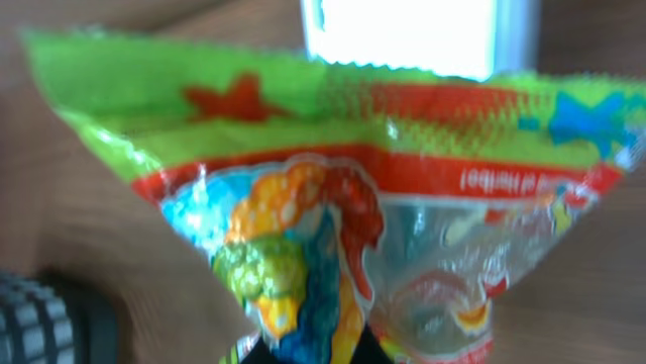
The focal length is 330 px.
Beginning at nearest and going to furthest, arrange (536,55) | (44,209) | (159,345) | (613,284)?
1. (613,284)
2. (536,55)
3. (159,345)
4. (44,209)

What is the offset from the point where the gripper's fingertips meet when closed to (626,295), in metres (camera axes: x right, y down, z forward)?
(0.146, 0.020, 0.060)

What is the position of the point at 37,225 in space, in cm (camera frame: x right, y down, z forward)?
(-39.4, 6.3, 45.2)

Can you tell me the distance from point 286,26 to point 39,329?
0.33m

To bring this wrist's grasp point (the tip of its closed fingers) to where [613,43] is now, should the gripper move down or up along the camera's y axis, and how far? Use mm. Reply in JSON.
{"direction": "up", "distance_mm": 103}

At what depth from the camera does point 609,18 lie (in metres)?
0.16

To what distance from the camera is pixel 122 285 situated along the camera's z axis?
0.35m

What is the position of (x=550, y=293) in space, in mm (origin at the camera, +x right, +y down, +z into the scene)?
(120, 59, 169)

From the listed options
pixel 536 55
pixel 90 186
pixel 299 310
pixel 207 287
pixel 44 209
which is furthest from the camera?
pixel 44 209

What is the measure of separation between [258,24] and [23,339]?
328mm

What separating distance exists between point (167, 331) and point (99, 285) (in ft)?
0.41

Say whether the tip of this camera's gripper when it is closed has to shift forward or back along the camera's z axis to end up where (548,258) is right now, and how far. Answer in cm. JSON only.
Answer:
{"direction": "forward", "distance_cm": 7.5}

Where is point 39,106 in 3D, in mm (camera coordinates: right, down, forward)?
(-405, -107, 469)

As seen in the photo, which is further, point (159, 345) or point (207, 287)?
point (159, 345)

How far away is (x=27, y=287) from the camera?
32.2cm

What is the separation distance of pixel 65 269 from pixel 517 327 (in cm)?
48.8

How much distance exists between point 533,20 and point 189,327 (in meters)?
0.34

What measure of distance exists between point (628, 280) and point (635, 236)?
2.1 centimetres

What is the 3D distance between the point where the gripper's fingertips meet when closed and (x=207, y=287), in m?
0.23

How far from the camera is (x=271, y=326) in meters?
0.06

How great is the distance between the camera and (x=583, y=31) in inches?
6.61

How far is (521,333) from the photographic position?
0.570ft

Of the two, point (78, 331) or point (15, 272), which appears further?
point (15, 272)

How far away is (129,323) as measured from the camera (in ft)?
1.11

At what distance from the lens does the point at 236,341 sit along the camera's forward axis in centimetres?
26.8

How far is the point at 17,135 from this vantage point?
500 mm
